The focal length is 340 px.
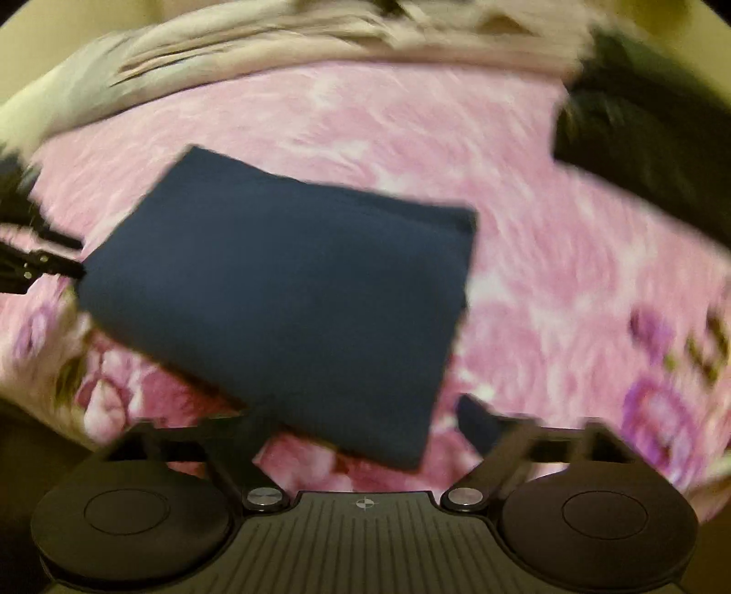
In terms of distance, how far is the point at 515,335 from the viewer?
0.742ft

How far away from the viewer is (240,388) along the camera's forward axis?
20.3 centimetres

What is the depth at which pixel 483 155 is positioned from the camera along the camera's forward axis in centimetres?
34.5

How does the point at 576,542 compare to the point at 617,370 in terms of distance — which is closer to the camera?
the point at 576,542

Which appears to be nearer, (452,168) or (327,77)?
(452,168)

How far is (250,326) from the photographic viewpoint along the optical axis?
218 mm

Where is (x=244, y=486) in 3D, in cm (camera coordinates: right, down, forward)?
(-2.4, 3.4, 6.1)

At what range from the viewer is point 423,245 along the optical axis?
0.820 feet

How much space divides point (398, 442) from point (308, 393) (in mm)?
60

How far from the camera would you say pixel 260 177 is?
0.32m

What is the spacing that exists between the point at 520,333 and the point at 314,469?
0.548ft

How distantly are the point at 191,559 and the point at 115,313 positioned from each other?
270 mm

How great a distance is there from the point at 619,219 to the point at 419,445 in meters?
0.33

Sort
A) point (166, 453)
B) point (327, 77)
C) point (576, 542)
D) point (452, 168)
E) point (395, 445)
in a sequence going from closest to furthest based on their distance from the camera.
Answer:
1. point (576, 542)
2. point (166, 453)
3. point (395, 445)
4. point (452, 168)
5. point (327, 77)

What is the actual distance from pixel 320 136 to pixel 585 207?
32.5 centimetres

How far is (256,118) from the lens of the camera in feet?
1.44

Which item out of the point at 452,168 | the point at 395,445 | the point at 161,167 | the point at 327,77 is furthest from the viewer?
the point at 327,77

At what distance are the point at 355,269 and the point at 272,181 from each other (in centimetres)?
15.0

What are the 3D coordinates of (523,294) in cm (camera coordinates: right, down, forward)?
(12.7, -2.1, 24.3)

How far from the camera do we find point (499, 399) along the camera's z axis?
204mm

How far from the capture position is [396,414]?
193 millimetres

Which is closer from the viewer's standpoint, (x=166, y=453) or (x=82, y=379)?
(x=166, y=453)

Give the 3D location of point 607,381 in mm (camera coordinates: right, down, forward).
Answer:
(182, 44, 199)
